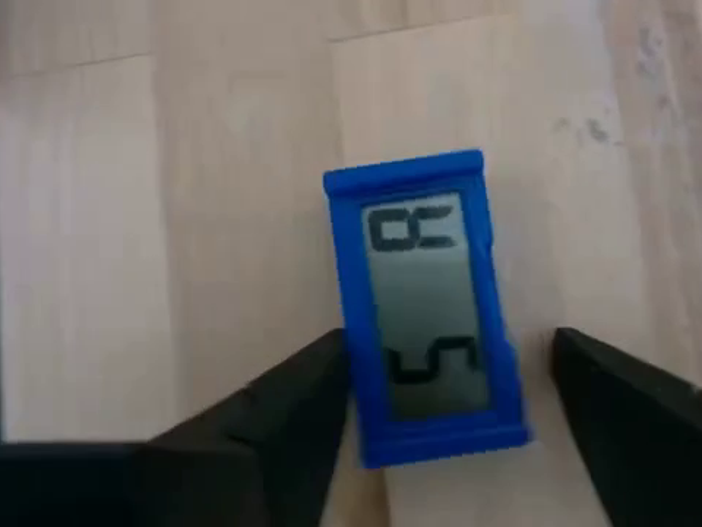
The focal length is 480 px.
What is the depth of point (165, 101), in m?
0.114
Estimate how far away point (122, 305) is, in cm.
10.9
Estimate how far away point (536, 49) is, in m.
0.110
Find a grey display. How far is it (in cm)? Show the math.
Position in the image: (414, 227)
Opposite edges: (410, 199), (442, 415)
Size in pixels = √((442 - 410)² + (415 - 199)²) = 218 px
Actual size ≈ 4.1 cm
Depth = focal length · actual size / size in pixels = 480 · 4.1 / 218 = 9.0 cm
